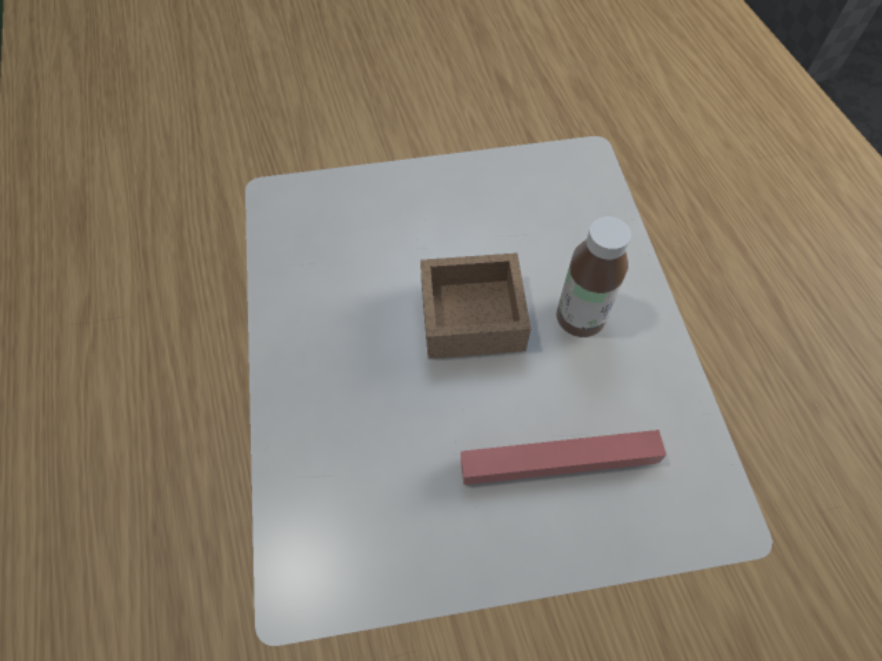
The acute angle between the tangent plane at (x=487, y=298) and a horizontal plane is 0°.
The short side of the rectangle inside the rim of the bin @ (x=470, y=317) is 6.1 centimetres.
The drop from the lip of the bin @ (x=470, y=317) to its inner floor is 3.0 centimetres.
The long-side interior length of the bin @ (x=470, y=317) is 6.9 centimetres.
